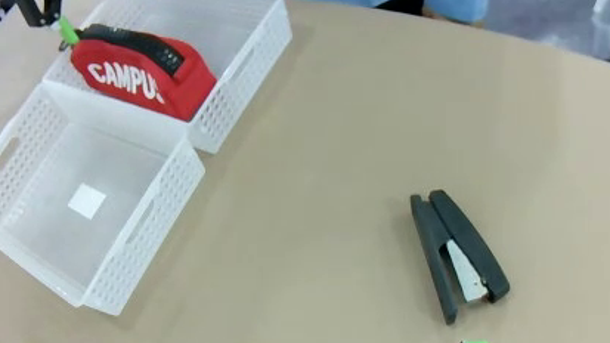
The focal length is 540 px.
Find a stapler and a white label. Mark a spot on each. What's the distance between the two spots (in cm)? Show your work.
Stapler: at (449, 240), depth ~ 46.5 cm
White label: at (86, 203), depth ~ 63.4 cm
Offset in the image plane ~ 40.2 cm
Depth offset = 63.4 - 46.5 = 16.9 cm
Straight-line distance = sqrt(offset in the image plane**2 + depth offset**2) = sqrt(40.2**2 + 16.9**2) = 43.6 cm
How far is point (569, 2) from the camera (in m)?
1.710
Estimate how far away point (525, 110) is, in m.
0.529
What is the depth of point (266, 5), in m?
0.631
